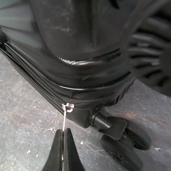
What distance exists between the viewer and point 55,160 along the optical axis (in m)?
0.059

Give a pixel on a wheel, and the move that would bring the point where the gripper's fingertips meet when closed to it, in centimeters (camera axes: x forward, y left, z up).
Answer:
(135,137), offset (6.8, -9.2, -2.2)

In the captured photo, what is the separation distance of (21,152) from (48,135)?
0.197 ft

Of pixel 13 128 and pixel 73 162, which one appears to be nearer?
pixel 73 162

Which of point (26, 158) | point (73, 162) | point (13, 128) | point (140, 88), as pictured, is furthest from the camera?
point (140, 88)

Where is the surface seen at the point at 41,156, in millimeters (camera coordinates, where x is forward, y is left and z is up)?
(165, 81, -122)

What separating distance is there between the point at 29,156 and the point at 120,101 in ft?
0.686

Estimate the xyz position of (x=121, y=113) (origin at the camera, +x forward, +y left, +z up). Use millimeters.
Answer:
(213, -68, -52)

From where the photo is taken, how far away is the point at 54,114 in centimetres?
21.3

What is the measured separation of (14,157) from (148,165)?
0.733ft

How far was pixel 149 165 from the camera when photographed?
0.543 feet

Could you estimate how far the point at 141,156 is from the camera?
17.1 cm

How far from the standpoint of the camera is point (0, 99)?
9.50 inches

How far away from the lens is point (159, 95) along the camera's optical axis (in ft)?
0.783

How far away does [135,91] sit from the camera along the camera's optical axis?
0.246 m

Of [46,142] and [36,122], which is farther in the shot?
[36,122]

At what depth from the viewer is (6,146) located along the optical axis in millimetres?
171

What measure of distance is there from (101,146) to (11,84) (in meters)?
0.310
